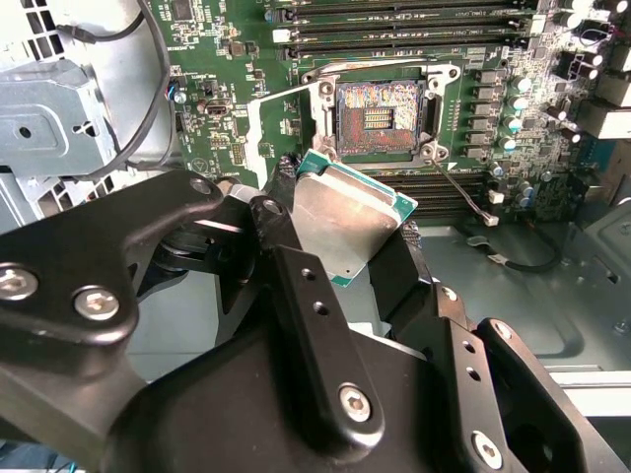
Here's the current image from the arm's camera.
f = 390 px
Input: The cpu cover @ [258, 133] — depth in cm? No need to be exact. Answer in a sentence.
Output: That's 28cm.
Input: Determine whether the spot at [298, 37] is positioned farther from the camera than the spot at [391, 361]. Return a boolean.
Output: True
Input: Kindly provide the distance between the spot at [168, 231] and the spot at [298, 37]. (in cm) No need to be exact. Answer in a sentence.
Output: That's roughly 19cm.
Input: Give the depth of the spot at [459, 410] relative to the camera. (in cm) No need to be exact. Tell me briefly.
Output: 7cm from the camera.
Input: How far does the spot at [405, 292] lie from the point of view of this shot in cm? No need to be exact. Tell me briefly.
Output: Maybe 13cm.
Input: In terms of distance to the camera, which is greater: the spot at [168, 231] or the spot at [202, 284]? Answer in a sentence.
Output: The spot at [202, 284] is further away.
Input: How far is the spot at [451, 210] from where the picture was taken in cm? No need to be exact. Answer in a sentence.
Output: It's about 31cm away.
